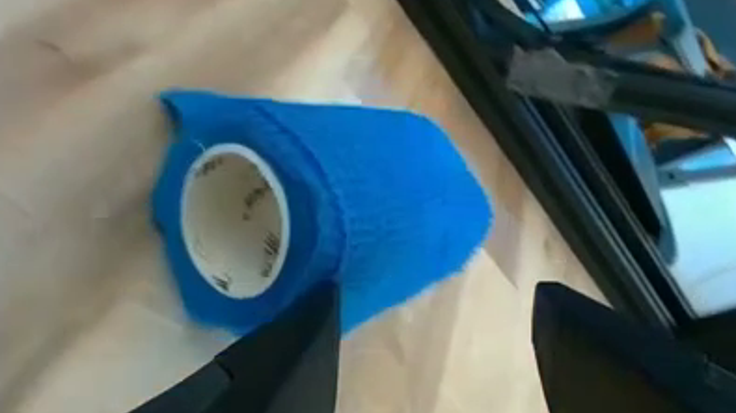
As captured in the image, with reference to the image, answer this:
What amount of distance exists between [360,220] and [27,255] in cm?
6.4

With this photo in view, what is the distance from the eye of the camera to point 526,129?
31.4 centimetres

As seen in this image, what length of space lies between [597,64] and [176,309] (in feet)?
0.813

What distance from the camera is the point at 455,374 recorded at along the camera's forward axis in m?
0.204

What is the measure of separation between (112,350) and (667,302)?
0.338 m

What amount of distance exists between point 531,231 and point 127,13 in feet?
0.696

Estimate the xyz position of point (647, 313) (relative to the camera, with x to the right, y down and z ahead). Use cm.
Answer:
(16.2, 6.2, 34.9)

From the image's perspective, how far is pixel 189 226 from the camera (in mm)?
132

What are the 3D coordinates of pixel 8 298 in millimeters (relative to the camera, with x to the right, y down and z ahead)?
(-65, 17, 108)

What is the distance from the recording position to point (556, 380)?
9.1 centimetres

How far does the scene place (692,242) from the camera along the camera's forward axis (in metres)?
2.883

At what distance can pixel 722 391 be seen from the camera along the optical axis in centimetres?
6.3

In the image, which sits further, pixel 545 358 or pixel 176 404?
pixel 545 358

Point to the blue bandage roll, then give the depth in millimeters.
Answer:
(306, 224), 115 millimeters

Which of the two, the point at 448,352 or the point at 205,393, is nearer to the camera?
the point at 205,393

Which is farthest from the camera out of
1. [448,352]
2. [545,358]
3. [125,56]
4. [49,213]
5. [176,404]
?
[448,352]

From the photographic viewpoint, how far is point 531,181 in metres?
0.322

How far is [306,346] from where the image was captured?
0.251ft
